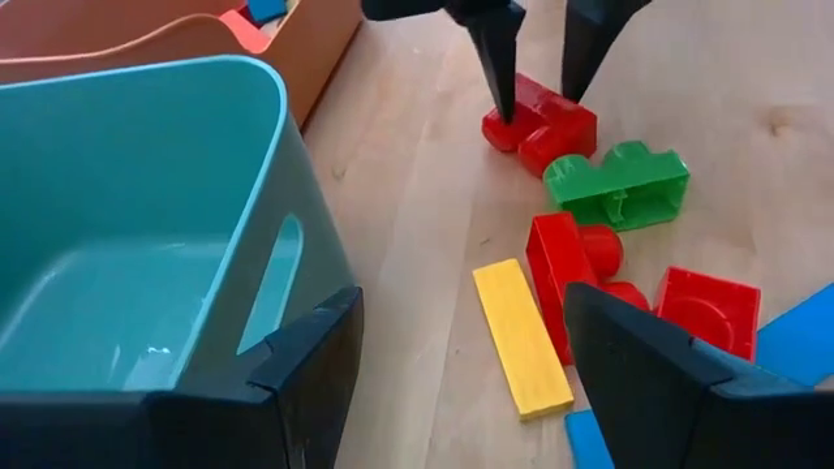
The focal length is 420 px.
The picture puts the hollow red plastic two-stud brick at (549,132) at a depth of 23.5 centimeters.
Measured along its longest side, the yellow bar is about 7.1 centimeters.
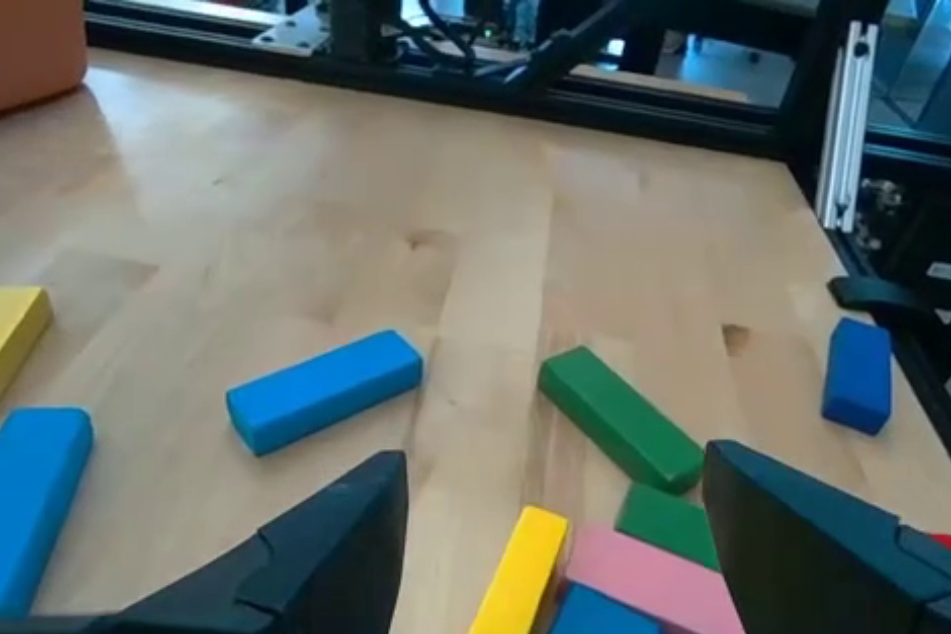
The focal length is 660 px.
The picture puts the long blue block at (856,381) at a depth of 29.3 centimeters.
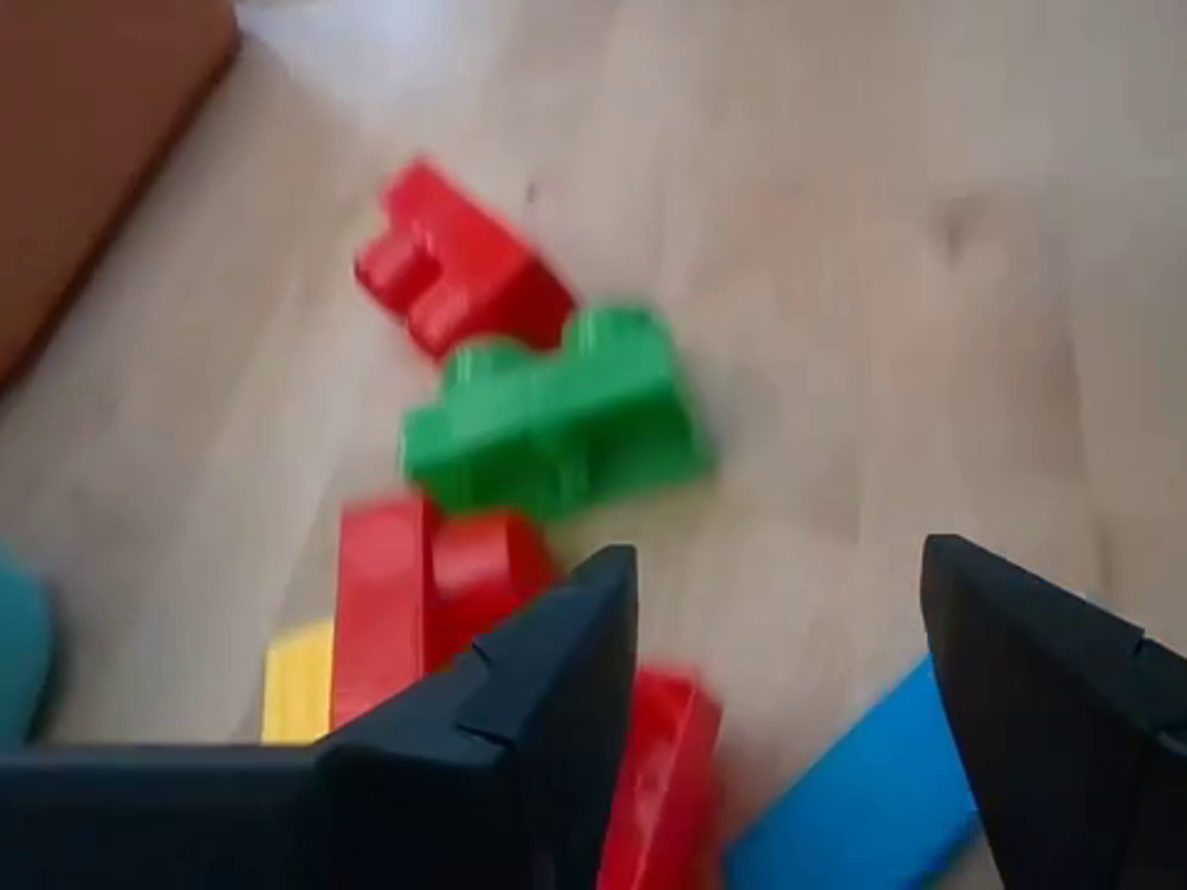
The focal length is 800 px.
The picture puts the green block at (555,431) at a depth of 16.9 centimeters.
